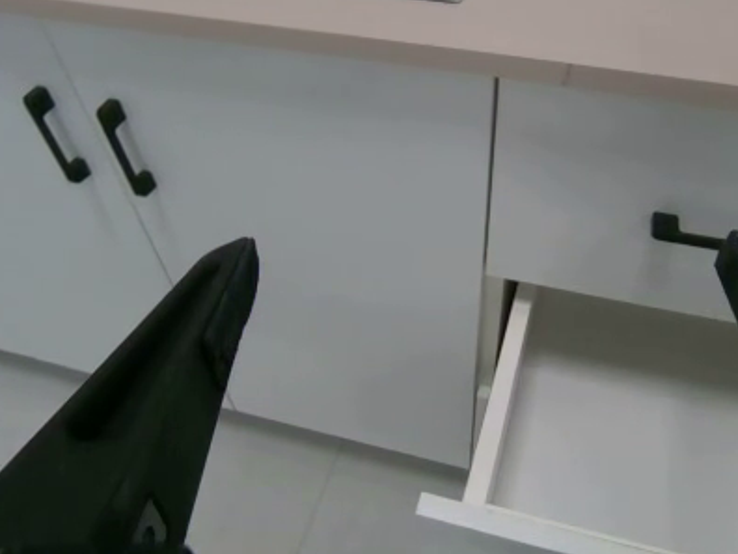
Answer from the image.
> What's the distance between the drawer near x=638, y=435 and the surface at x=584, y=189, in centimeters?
about 32.1 centimeters
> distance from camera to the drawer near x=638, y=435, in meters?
about 0.622 meters
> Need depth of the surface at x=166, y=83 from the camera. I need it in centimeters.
about 52.7 centimeters
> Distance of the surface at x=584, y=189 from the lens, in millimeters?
about 452 millimeters
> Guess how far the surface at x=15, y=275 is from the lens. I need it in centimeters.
about 87.3 centimeters
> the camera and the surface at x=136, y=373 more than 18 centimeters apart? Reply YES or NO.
NO
